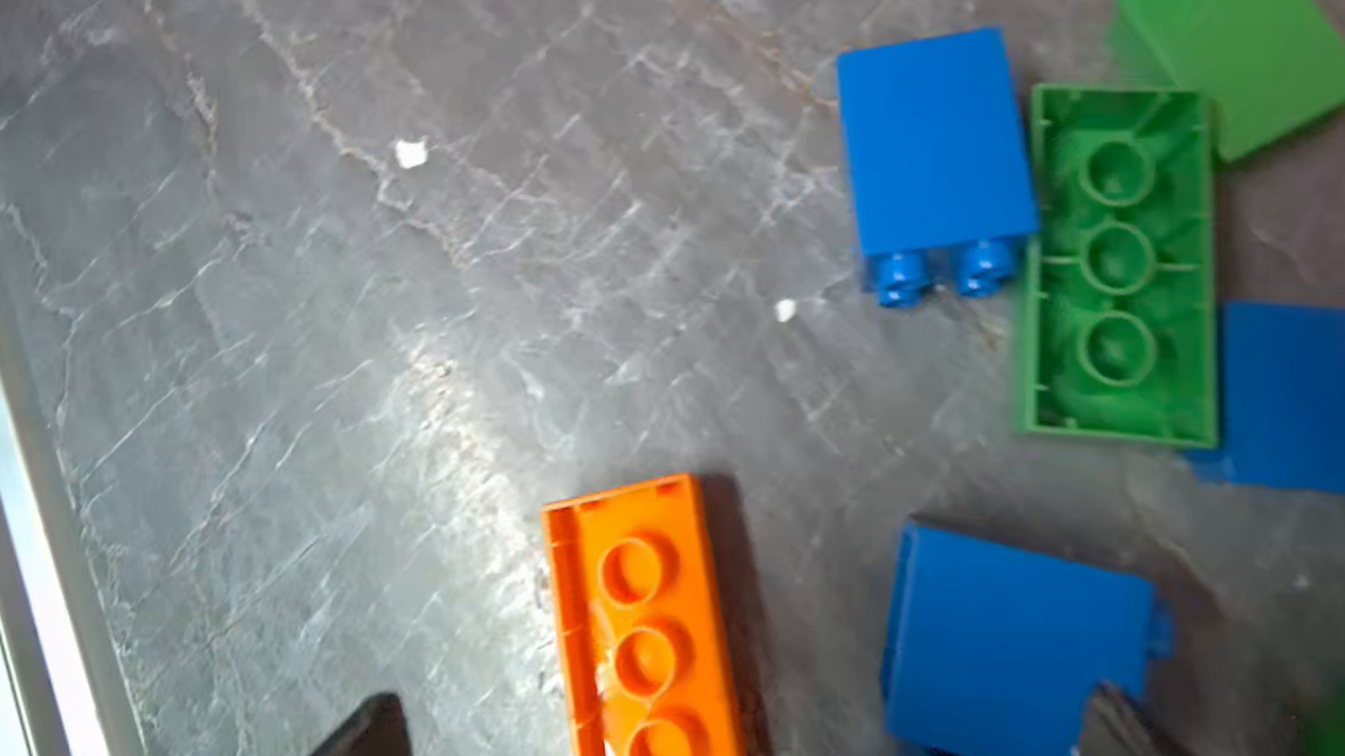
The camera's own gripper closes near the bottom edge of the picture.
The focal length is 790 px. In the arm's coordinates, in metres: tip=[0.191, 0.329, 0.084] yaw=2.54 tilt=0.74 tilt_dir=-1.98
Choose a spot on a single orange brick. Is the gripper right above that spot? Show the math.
Single orange brick: at (653, 667)
Spot straight below the gripper: (779, 644)
Gap right in the picture ~ -0.024 m
Gap up in the picture ~ -0.003 m
Picture right, in the arm's axes = (cos(yaw), sin(yaw)) = (cos(2.54), sin(2.54)) = (-0.824, 0.566)
Picture up, in the arm's axes = (-sin(yaw), cos(yaw)) = (-0.566, -0.824)
Move = gap right * picture right + gap up * picture up = -0.024 * (-0.824, 0.566) + (-0.003) * (-0.566, -0.824) = (0.021, -0.011) m
New position = tip + move = (0.191, 0.329) + (0.021, -0.011) = (0.212, 0.318) m
Distance to move = sqrt(0.021**2 + (-0.011)**2) = 0.024 m
Lined up (within 0.02 m)? 0.024 >= 0.02, so no
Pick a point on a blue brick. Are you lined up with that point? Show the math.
Blue brick: at (1014, 644)
Spot straight below the gripper: (779, 644)
Gap right in the picture ~ 0.041 m
Gap up in the picture ~ 0.005 m
Picture right, in the arm's axes = (cos(yaw), sin(yaw)) = (cos(2.54), sin(2.54)) = (-0.824, 0.566)
Picture up, in the arm's axes = (-sin(yaw), cos(yaw)) = (-0.566, -0.824)
Move = gap right * picture right + gap up * picture up = 0.041 * (-0.824, 0.566) + 0.005 * (-0.566, -0.824) = (-0.037, 0.019) m
New position = tip + move = (0.191, 0.329) + (-0.037, 0.019) = (0.154, 0.348) m
Distance to move = sqrt((-0.037)**2 + 0.019**2) = 0.042 m
Lined up (within 0.02 m)? 0.042 >= 0.02, so no
